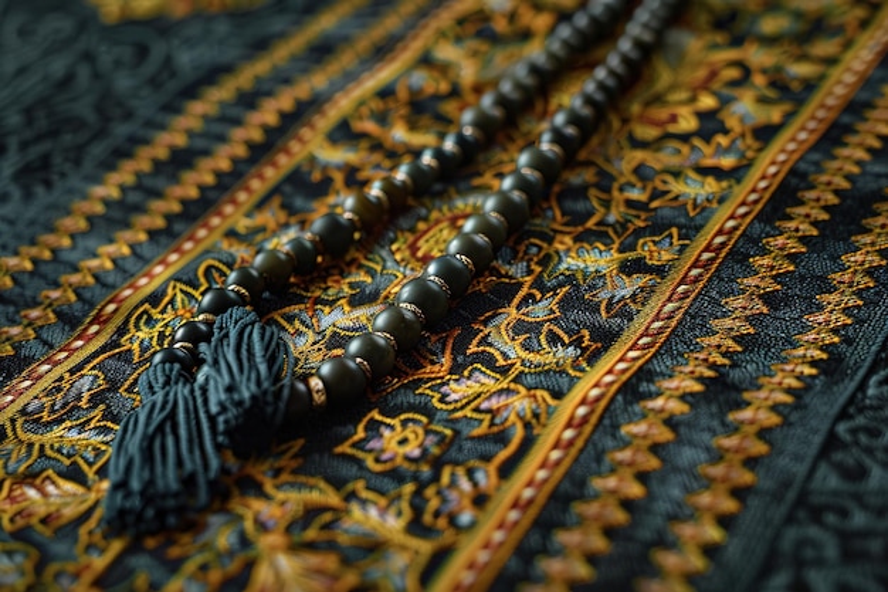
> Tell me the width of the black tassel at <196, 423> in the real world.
About 0.024 m
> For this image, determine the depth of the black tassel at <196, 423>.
About 0.270 m
